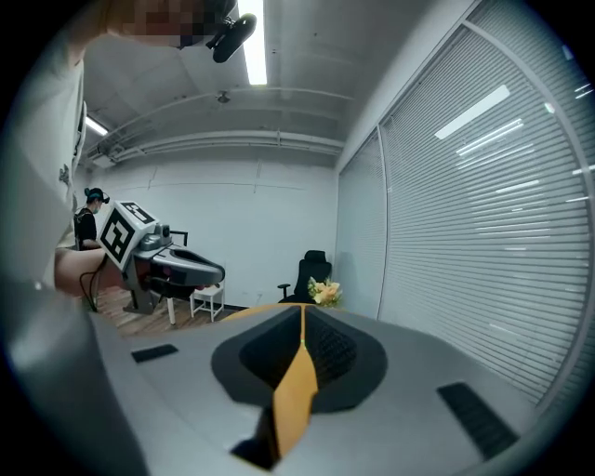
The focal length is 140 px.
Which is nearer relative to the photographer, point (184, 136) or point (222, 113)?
point (184, 136)

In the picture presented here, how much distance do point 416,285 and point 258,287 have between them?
2120 millimetres

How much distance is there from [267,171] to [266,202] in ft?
1.87

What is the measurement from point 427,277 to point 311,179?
2.19 meters

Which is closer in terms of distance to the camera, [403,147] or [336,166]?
[403,147]

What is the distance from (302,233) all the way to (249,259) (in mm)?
967

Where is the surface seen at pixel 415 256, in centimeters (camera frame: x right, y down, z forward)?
(68.7, 11.7, 69.4)

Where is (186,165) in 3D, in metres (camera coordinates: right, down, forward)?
(-2.273, -1.421, 2.210)

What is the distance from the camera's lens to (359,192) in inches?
57.33

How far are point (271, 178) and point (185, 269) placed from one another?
2.41 meters

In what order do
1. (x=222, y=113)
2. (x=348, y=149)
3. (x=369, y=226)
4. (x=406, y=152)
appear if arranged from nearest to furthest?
1. (x=406, y=152)
2. (x=369, y=226)
3. (x=348, y=149)
4. (x=222, y=113)

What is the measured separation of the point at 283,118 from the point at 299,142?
83.4cm

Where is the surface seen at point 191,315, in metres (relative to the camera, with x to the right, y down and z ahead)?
(-1.615, 1.185, 1.630)

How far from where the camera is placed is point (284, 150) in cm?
236.4

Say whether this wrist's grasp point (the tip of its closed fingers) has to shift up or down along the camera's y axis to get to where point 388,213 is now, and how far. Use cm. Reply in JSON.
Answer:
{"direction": "up", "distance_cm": 22.9}

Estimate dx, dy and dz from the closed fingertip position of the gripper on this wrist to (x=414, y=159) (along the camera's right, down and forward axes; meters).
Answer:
(0.750, -0.551, 0.585)

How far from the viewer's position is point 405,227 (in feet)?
2.59

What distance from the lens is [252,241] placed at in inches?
87.73

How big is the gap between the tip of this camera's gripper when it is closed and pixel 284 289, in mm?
1908

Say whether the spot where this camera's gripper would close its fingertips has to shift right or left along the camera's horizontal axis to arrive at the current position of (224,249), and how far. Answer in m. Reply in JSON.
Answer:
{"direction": "left", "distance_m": 1.242}

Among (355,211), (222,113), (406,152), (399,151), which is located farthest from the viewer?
(222,113)

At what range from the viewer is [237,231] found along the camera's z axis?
2219 mm

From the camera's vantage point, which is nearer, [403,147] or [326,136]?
[403,147]

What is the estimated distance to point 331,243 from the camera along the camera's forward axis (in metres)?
2.28

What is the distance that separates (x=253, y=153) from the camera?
7.599ft

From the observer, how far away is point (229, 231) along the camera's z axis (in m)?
2.21

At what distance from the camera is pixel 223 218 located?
2212 millimetres
